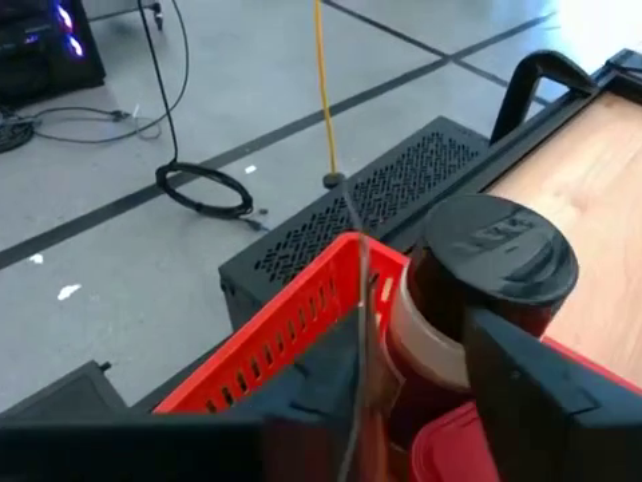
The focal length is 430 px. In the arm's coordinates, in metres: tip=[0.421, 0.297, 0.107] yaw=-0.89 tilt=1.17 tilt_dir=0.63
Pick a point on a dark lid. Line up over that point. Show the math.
Dark lid: pixel (496, 261)
Where the gripper would land: (412, 320)
Gap right in the image ≈ 0.019 m
Gap up in the image ≈ 0.009 m
Image right, in the arm's axes = (cos(yaw), sin(yaw)) = (cos(-0.89), sin(-0.89)) = (0.629, -0.777)
Image up, in the arm's axes = (-sin(yaw), cos(yaw)) = (0.777, 0.629)
Move = gap right × image right + gap up × image up = 0.019 × (0.629, -0.777) + 0.009 × (0.777, 0.629) = (0.019, -0.009) m
New position = tip + move = (0.421, 0.297) + (0.019, -0.009) = (0.440, 0.288) m
Distance to move = √(0.019² + (-0.009)²) = 0.021 m
Lined up before moving (within 0.02 m)? 0.021 ≥ 0.02, so no
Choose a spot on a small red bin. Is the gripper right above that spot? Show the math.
Small red bin: pixel (292, 332)
Where the gripper would land: (412, 320)
Gap right in the image ≈ -0.036 m
Gap up in the image ≈ 0.034 m (measured in the arm's xy plane; from this camera angle, the point appears below the landing spot)
Image right, in the arm's axes = (cos(yaw), sin(yaw)) = (cos(-0.89), sin(-0.89)) = (0.629, -0.777)
Image up, in the arm's axes = (-sin(yaw), cos(yaw)) = (0.777, 0.629)
Move = gap right × image right + gap up × image up = -0.036 × (0.629, -0.777) + 0.034 × (0.777, 0.629) = (0.004, 0.049) m
New position = tip + move = (0.421, 0.297) + (0.004, 0.049) = (0.425, 0.346) m
Distance to move = √(0.004² + 0.049²) = 0.049 m
Lined up (within 0.02 m)? 0.049 ≥ 0.02, so no
